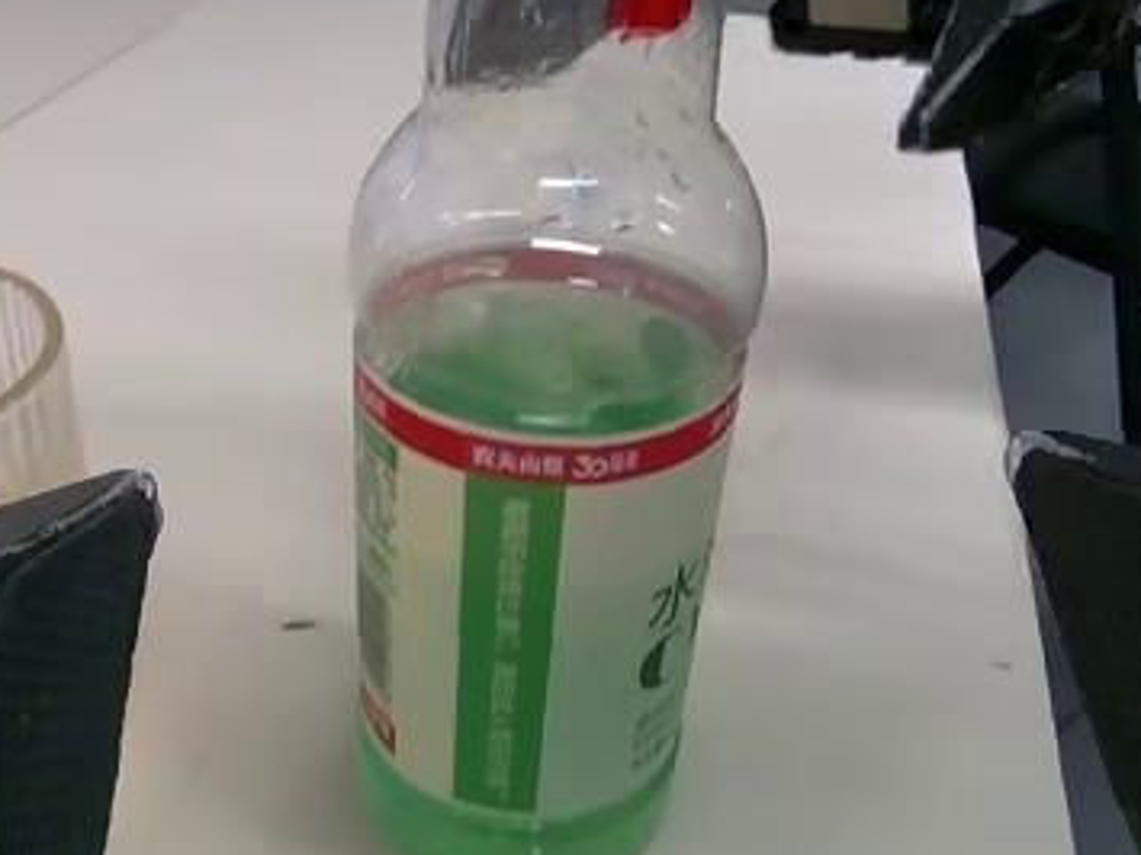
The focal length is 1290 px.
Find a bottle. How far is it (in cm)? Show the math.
Position in the image: (557, 249)
Endpoints: (351, 279), (763, 279)
Apparent size = 763 − 351 = 412 px
Real size ≈ 5.9 cm
Distance = focal length × real size / apparent size = 1290 × 5.9 / 412 = 18.5 cm
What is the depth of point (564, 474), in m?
0.183
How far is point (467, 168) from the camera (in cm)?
17.6
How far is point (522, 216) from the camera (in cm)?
17.4
